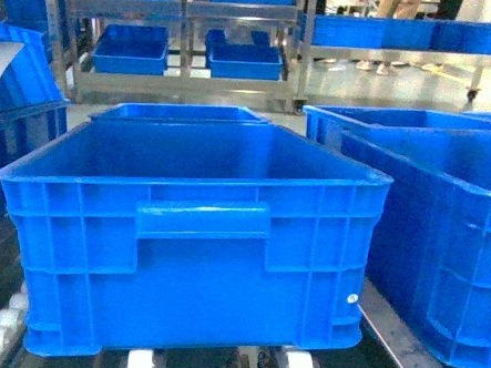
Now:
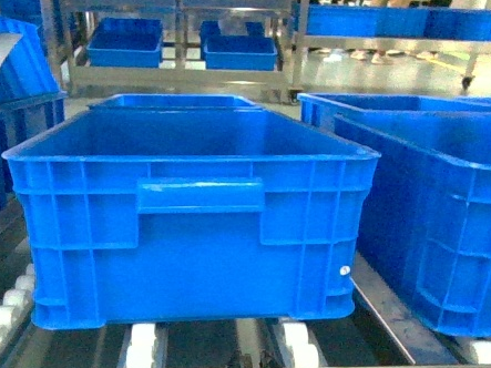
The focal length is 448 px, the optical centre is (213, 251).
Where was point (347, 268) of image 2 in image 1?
[355, 296]
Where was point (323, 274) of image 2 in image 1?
[329, 302]
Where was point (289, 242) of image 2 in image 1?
[295, 269]
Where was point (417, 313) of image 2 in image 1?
[428, 345]
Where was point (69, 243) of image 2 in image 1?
[64, 267]
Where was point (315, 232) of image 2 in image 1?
[322, 259]
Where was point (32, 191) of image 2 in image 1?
[26, 212]
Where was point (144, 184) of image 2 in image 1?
[144, 207]
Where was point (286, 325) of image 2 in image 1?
[290, 353]
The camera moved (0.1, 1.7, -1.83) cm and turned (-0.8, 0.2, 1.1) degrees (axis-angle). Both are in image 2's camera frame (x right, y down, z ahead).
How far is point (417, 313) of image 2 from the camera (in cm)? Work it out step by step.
Match in image 1: (428, 345)
Lens distortion: small
Corrected for the turn = (428, 345) rotated by (0.8, -0.2, -1.1) degrees = (427, 334)
Parallax in y = 334 - 313 = 21 px
Pixels from centre = 334 - 251 = 83 px
Depth = (focal length * move down - pixels from centre * move ahead) / parallax = (448 * 1.7 - 83 * (-1.83)) / 21 = (761.6 - (-151.89)) / 21 = 913.49 / 21 = 43.5 cm
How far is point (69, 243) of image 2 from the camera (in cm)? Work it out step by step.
Match in image 1: (64, 267)
Lens distortion: small
Corrected for the turn = (64, 267) rotated by (0.8, -0.2, -1.1) degrees = (63, 264)
Parallax in y = 264 - 243 = 21 px
Pixels from centre = 264 - 251 = 13 px
Depth = (focal length * move down - pixels from centre * move ahead) / parallax = (448 * 1.7 - 13 * (-1.83)) / 21 = (761.6 - (-23.79)) / 21 = 785.39 / 21 = 37.4 cm
